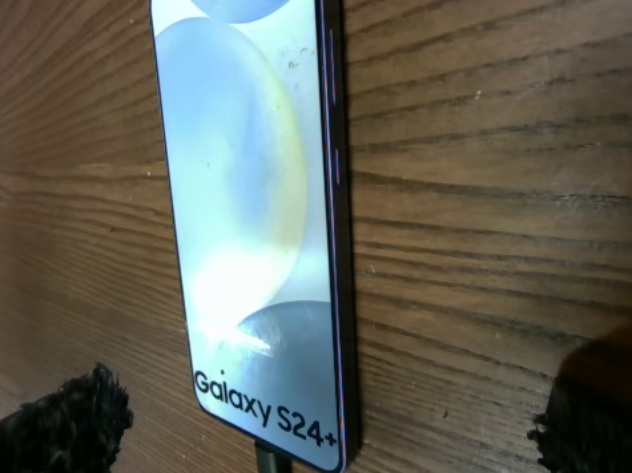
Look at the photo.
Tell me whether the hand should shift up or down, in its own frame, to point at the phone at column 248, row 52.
up
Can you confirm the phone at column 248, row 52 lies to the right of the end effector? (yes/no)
no
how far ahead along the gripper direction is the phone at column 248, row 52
2.4 in
